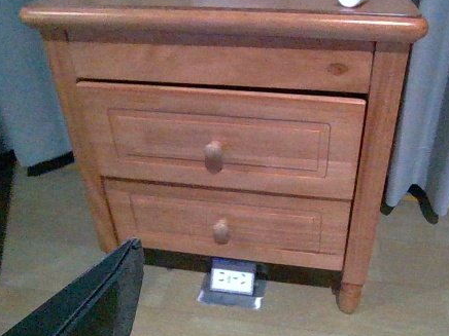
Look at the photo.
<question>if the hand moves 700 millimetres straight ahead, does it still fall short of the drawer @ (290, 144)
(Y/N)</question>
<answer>N</answer>
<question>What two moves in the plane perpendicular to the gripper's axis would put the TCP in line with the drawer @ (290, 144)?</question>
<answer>right by 12 millimetres and down by 181 millimetres</answer>
